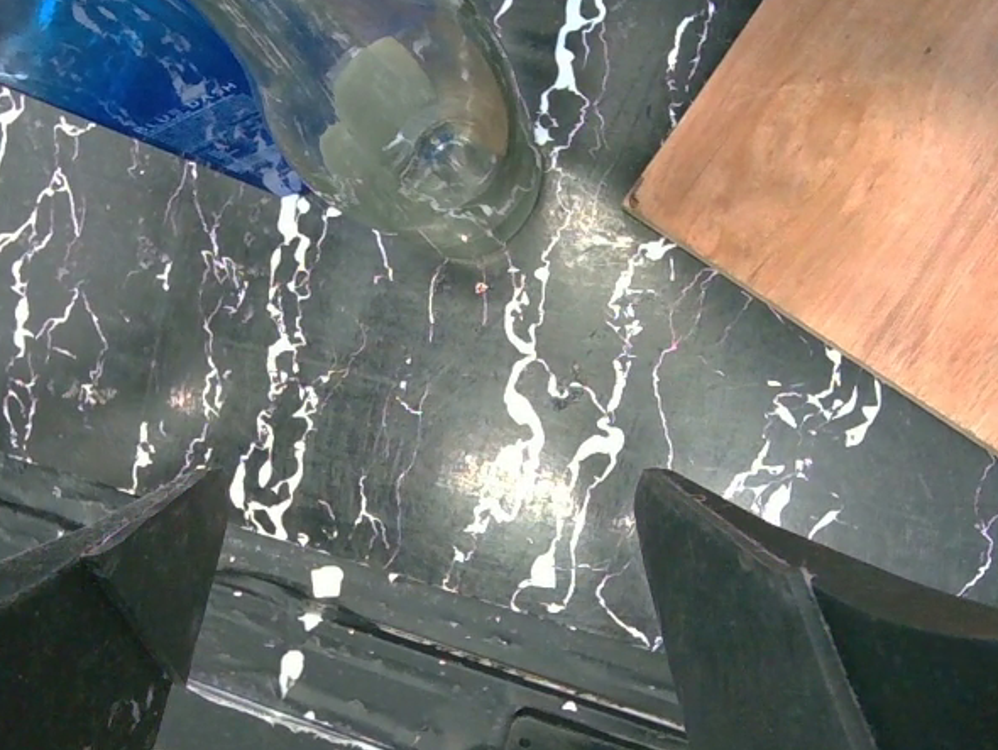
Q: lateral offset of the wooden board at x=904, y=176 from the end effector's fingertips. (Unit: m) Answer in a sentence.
Laterally, the wooden board at x=904, y=176 lies away from the gripper tips by 0.211 metres to the right.
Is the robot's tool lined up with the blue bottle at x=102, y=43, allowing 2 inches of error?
no
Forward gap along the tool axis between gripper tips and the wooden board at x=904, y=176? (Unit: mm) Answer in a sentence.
The forward distance from the fingertips along the gripper's axis to the wooden board at x=904, y=176 is 196 millimetres.
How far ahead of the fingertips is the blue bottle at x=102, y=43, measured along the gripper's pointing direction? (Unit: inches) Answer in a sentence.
The along-axis distance from the fingertips to the blue bottle at x=102, y=43 works out to 5.2 inches.
